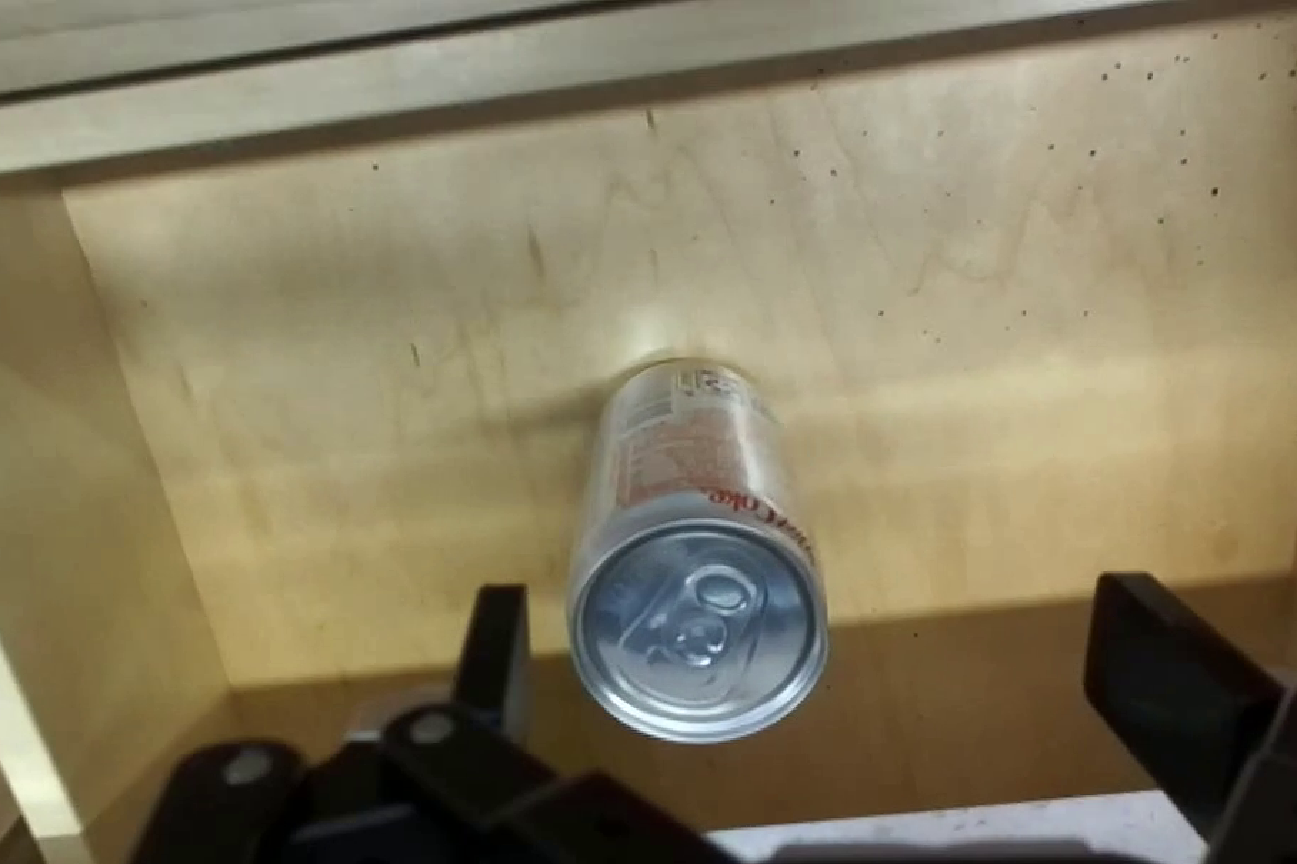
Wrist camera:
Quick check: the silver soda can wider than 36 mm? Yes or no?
Yes
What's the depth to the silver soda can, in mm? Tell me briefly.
Its depth is about 214 mm.
